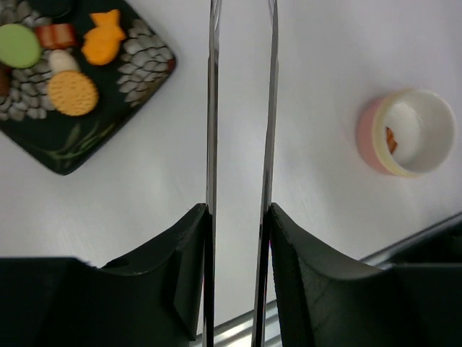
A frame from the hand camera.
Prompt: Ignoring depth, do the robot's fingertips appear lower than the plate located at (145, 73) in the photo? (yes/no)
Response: Yes.

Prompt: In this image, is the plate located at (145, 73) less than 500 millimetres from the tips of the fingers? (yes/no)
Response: yes

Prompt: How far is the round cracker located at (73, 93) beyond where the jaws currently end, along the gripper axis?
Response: 17.8 centimetres from the fingertips.

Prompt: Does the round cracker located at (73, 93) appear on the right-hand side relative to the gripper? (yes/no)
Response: no

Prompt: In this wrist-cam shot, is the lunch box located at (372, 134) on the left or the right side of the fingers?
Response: right

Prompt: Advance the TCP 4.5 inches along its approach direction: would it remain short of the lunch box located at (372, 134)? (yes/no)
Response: yes

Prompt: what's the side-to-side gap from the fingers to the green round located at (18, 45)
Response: Looks like 23.3 centimetres left.

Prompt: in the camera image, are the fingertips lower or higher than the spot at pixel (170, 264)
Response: In the camera image, the fingertips appear higher than the spot at pixel (170, 264).

